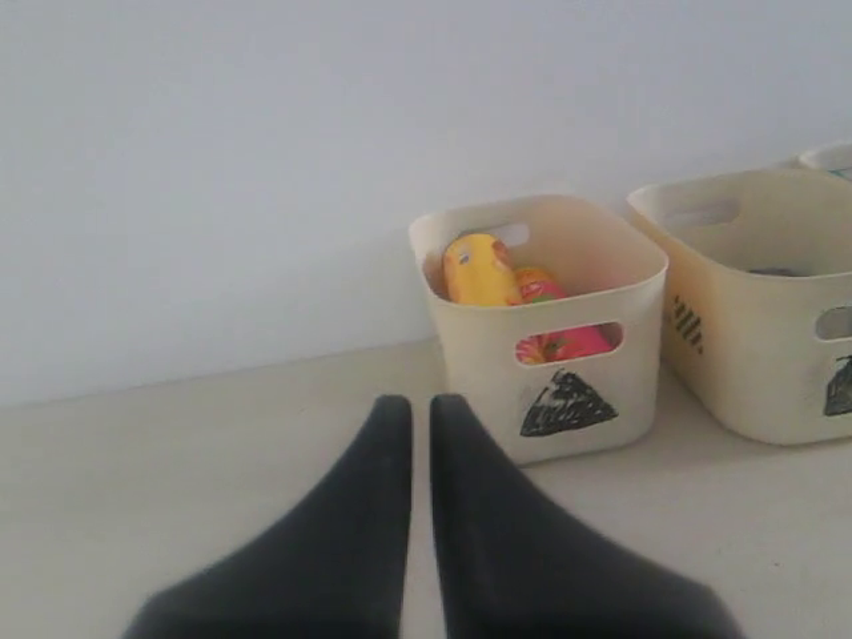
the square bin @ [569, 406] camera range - 47.7 cm
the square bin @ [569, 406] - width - 15.8 cm
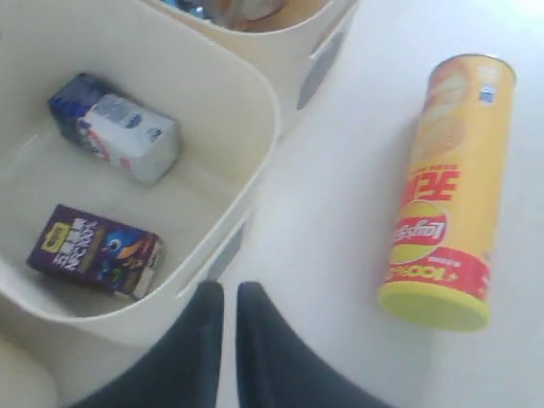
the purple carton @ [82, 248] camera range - 34.8 cm
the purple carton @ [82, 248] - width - 5.0 cm
